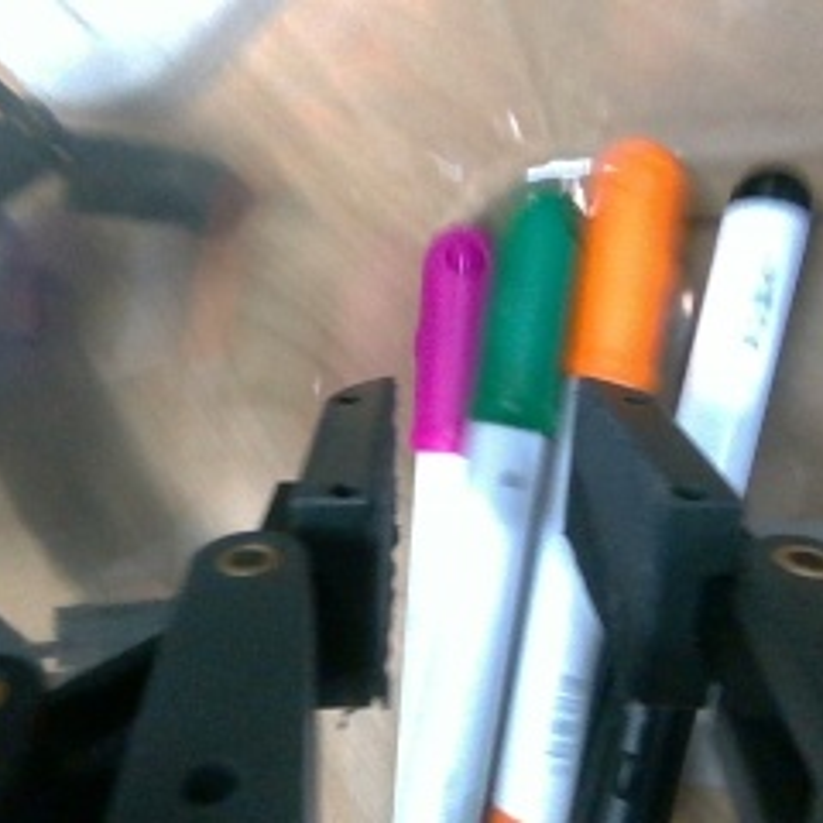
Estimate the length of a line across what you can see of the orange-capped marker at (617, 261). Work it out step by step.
Actual span ≈ 1.9 cm
Edge pixels: (580, 257), (679, 270)
Span in pixels = sqrt((679 - 580)^2 + (270 - 257)^2) = 100 px
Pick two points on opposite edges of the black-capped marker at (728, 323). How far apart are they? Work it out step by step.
Actual span ≈ 1.6 cm
Edge pixels: (696, 315), (783, 337)
Span in pixels = sqrt((783 - 696)^2 + (337 - 315)^2) = 90 px
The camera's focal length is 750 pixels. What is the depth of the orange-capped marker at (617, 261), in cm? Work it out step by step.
Depth = focal length * actual span / span in pixels = 750 * 1.9 / 100 = 14.2 cm
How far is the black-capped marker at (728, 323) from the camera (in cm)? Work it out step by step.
Depth = focal length * actual span / span in pixels = 750 * 1.6 / 90 = 13.3 cm
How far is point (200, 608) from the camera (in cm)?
6.6
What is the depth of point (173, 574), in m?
0.190
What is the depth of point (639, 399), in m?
0.096
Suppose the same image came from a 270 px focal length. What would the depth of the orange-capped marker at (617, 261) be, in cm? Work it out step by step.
Depth = focal length * actual span / span in pixels = 270 * 1.9 / 100 = 5.1 cm
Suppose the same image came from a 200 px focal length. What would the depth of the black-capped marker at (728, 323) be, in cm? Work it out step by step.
Depth = focal length * actual span / span in pixels = 200 * 1.6 / 90 = 3.6 cm
